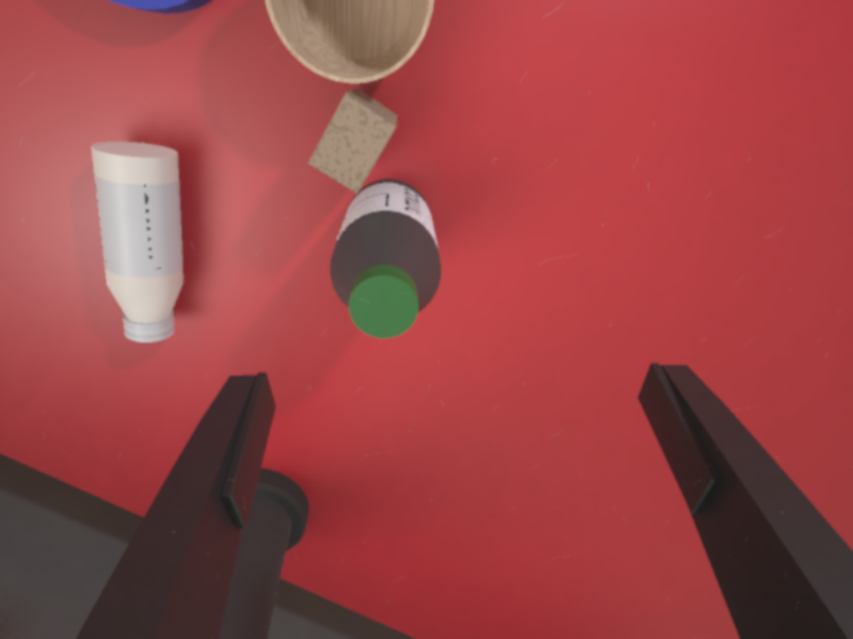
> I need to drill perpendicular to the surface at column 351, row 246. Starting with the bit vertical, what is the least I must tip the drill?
62°.
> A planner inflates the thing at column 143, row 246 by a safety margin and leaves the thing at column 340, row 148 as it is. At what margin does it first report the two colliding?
0.086 meters.
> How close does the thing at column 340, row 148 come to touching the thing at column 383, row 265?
0.009 meters.
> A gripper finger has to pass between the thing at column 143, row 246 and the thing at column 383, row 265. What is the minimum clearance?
0.102 meters.
